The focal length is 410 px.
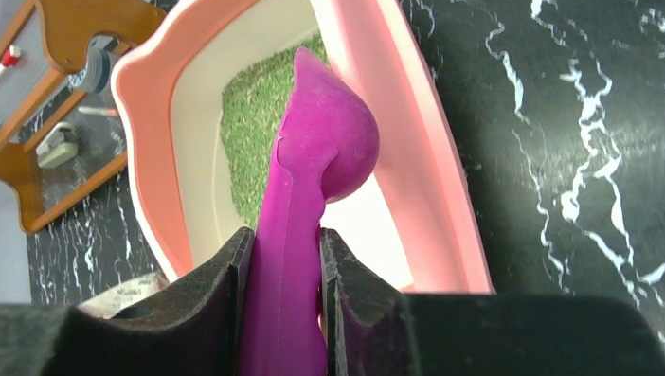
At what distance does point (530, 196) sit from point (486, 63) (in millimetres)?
113

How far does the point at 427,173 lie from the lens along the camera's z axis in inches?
10.36

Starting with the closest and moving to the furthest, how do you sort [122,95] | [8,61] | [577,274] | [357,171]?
1. [357,171]
2. [577,274]
3. [122,95]
4. [8,61]

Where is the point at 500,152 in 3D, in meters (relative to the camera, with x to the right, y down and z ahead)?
(0.133, -0.028, 0.334)

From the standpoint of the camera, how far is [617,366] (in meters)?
0.033

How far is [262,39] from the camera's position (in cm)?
42.5

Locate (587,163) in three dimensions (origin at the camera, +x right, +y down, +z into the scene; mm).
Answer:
(182, -18, 302)

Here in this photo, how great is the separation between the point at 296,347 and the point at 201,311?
41 millimetres

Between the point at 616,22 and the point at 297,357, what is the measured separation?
1.066ft

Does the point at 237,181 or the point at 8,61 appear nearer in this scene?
the point at 237,181

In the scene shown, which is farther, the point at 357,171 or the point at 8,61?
the point at 8,61

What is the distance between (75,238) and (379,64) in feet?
2.247

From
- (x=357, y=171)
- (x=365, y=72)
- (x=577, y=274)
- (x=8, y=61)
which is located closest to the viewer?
(x=357, y=171)

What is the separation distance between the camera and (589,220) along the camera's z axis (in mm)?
299

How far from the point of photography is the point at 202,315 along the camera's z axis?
0.229 ft

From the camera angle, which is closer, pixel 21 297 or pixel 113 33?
pixel 113 33

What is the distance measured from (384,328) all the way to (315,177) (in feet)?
0.365

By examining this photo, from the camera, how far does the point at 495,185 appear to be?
0.334 metres

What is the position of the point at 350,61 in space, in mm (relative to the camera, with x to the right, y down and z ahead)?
(10, -75, 245)

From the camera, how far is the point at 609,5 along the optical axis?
29.9 cm

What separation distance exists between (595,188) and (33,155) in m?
0.945

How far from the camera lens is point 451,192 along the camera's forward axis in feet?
0.881

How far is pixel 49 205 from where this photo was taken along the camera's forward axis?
0.767 m
